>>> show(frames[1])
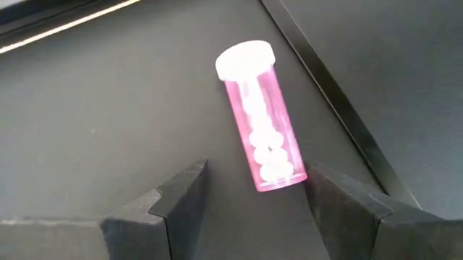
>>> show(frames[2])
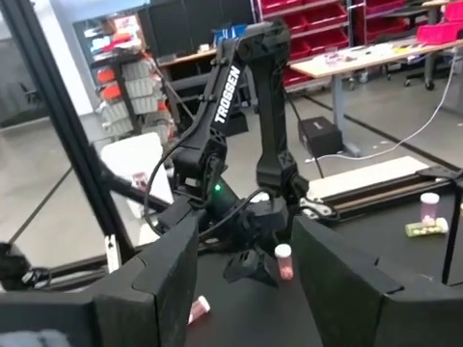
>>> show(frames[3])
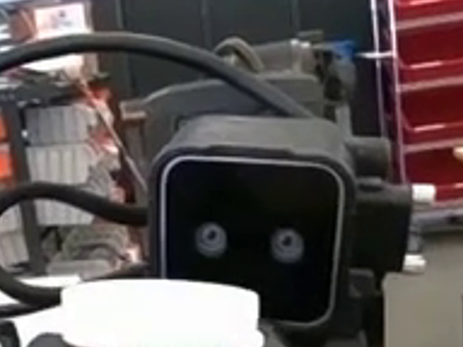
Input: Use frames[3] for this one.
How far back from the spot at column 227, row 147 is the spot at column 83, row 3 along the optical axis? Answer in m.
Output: About 3.27 m.
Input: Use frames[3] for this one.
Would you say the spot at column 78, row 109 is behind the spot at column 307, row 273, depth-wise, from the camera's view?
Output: yes
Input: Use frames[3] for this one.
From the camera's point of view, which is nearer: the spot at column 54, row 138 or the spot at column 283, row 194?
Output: The closer one is the spot at column 283, row 194.
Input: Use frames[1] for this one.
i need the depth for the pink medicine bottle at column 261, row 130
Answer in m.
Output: Close to 0.10 m.
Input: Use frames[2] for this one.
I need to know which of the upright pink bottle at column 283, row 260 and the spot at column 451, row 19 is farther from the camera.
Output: The more distant is the spot at column 451, row 19.
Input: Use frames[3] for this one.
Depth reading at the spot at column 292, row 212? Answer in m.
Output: It's about 0.20 m away.
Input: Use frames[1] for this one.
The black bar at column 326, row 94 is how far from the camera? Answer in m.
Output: About 0.12 m.
